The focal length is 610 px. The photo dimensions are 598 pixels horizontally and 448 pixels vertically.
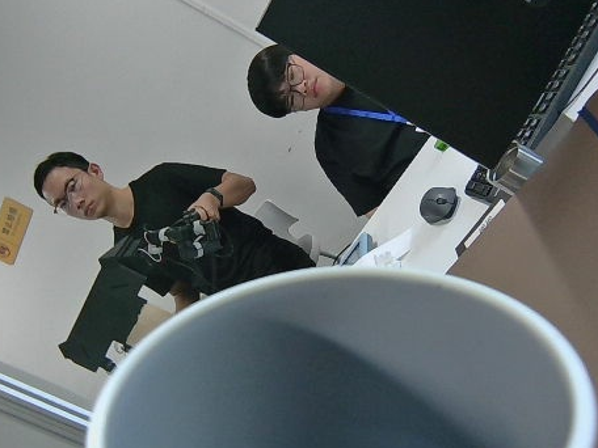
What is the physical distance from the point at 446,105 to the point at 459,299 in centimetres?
60.2

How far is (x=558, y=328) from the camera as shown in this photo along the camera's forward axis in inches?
20.61

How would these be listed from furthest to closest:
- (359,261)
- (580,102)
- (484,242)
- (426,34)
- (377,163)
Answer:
1. (377,163)
2. (359,261)
3. (580,102)
4. (484,242)
5. (426,34)

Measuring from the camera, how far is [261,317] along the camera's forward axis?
12.8 centimetres

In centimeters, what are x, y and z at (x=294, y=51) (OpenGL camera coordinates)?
(-0.5, 18.3, -64.7)

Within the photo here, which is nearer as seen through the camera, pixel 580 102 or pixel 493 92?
pixel 493 92

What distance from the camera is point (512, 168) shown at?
0.71 metres

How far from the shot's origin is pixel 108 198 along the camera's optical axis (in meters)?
1.96

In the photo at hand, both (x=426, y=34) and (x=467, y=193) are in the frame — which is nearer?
(x=426, y=34)

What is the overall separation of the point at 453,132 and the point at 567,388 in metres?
0.63

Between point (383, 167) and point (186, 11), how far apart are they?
1.33 metres

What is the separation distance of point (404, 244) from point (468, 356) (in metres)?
1.11

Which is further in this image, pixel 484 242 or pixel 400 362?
pixel 484 242

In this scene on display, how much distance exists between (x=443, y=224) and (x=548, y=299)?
0.55 meters

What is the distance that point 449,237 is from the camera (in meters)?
1.05

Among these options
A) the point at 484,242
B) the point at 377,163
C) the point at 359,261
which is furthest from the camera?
the point at 377,163

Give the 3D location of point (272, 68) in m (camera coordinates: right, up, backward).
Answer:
(-0.073, 0.423, -1.656)

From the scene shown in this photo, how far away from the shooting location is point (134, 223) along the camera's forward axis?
2.01 m

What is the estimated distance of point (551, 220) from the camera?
61.2 centimetres

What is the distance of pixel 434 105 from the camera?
0.69m

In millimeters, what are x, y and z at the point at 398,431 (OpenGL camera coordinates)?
(23, -49, -142)

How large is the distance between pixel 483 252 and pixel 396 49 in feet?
0.83

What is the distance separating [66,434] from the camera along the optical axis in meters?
0.95
